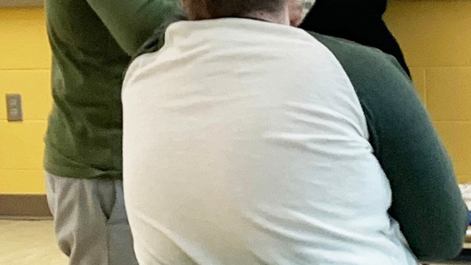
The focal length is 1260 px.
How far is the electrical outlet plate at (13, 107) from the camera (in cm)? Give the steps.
Opposite edges: (13, 93), (15, 122)
Actual span ≈ 13.0 cm
Span in pixels = √((15 - 13)² + (122 - 93)²) = 29 px
Distance = focal length × actual span / span in pixels = 1260 × 13.0 / 29 = 564.8 cm
